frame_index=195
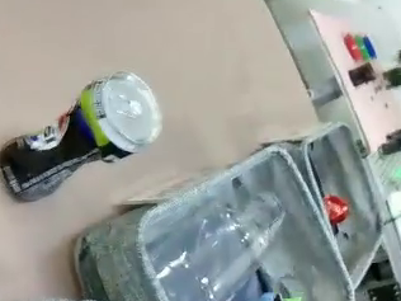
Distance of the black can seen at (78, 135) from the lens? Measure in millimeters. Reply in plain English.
Estimated at 302mm.
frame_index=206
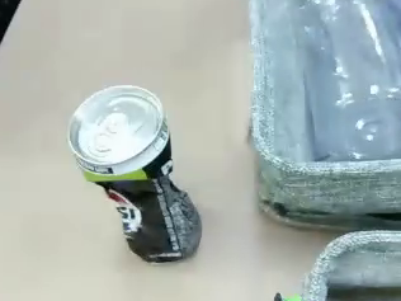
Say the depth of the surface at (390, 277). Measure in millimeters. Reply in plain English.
About 245mm from the camera.
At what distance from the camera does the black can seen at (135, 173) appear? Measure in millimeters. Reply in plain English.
The depth is 236mm.
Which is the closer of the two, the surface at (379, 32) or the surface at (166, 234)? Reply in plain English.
the surface at (166, 234)
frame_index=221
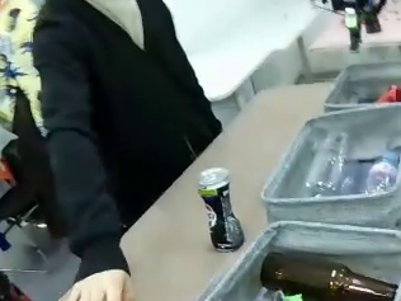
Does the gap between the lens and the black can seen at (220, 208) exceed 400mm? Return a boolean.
true
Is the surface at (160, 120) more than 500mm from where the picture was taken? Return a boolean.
true
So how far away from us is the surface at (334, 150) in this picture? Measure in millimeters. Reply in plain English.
I'd say 897mm.
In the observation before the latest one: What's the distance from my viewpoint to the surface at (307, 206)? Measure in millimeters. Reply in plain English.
284mm or so.
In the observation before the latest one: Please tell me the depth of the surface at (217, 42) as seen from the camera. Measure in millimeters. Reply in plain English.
It's about 442mm away.
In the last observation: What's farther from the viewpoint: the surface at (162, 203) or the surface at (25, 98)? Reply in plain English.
I'd go with the surface at (25, 98).
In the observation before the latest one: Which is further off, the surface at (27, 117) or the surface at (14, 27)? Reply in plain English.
The surface at (14, 27) lies farther out.
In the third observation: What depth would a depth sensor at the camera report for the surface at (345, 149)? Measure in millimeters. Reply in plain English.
That's 885mm.
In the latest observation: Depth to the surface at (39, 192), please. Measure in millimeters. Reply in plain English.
1464mm.
